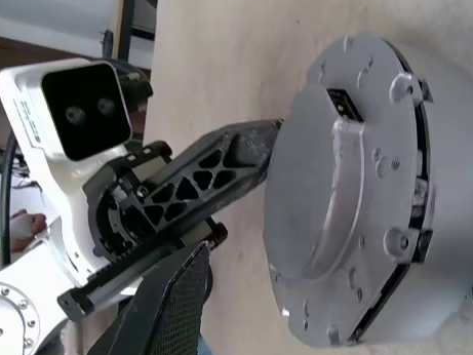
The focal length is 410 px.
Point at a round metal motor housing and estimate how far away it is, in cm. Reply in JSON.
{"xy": [388, 182], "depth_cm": 8.3}
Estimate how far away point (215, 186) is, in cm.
15.5
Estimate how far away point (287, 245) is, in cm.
11.0
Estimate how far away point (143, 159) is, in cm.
17.5
